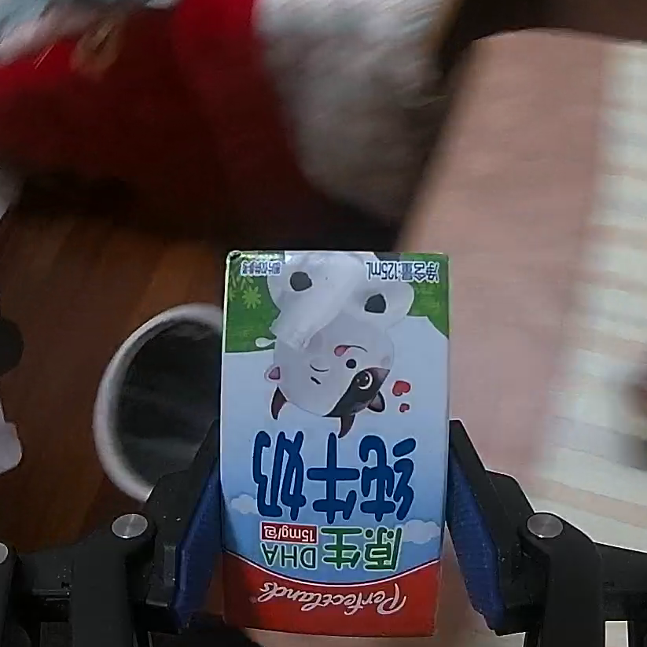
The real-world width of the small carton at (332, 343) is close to 4.7cm.
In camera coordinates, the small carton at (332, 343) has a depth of 9.9cm.
